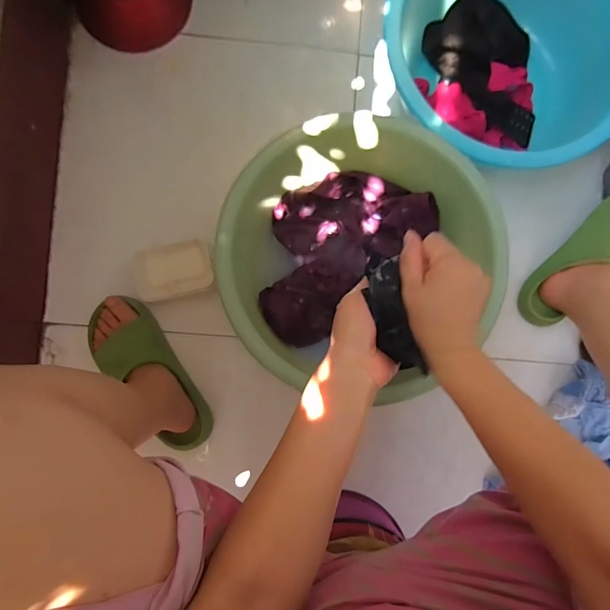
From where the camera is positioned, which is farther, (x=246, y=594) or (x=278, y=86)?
(x=278, y=86)

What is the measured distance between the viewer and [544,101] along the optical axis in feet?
2.400

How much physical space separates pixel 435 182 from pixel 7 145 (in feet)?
1.967

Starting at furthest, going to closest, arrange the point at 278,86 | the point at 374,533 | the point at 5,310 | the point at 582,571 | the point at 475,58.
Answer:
the point at 278,86
the point at 475,58
the point at 5,310
the point at 374,533
the point at 582,571

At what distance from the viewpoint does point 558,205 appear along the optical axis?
725 mm

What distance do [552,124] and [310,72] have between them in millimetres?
425

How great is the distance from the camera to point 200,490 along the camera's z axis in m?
0.339

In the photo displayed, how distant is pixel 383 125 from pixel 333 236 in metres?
0.166

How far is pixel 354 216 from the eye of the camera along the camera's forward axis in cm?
67.1

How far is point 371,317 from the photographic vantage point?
1.226 feet

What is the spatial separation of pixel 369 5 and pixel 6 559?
0.880 meters

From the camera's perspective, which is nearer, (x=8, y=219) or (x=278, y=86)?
(x=8, y=219)

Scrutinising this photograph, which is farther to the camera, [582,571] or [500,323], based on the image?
[500,323]

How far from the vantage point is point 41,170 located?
2.176ft

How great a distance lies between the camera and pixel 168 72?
2.400 ft

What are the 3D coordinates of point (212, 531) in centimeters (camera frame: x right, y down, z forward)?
(-7.8, 19.3, 32.5)

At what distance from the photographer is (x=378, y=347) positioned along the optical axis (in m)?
0.375

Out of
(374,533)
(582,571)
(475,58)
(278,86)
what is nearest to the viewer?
(582,571)

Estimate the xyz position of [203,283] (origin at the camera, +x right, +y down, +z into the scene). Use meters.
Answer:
(-0.165, -0.029, 0.684)

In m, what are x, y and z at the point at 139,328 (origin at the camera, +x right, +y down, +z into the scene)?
(-0.239, 0.040, 0.599)

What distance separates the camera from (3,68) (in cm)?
59.5

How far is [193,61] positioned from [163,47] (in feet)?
0.154

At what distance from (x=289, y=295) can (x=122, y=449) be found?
13.96 inches
